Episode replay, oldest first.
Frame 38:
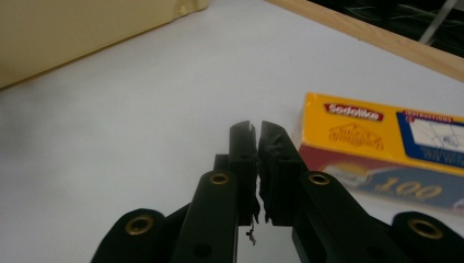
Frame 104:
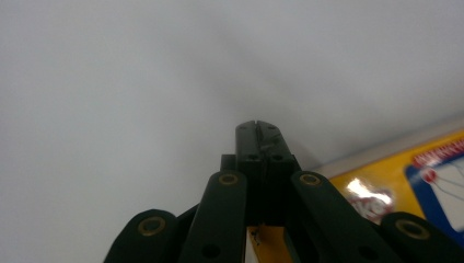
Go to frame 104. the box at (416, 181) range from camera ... 0.13 metres
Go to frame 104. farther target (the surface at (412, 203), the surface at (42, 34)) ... The surface at (42, 34)
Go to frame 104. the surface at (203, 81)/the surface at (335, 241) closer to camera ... The surface at (335, 241)
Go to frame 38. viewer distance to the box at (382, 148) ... 0.16 metres
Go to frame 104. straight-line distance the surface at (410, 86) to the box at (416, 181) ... 0.07 metres
